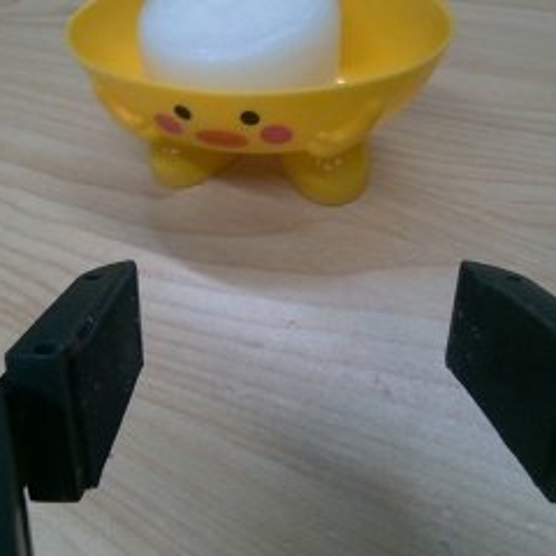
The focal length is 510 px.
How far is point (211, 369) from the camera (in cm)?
15.8
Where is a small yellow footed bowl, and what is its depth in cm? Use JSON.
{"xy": [202, 126], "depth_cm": 15.4}
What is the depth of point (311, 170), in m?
0.180
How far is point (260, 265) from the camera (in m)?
0.176
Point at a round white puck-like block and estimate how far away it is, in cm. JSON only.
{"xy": [225, 45], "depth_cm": 14.4}
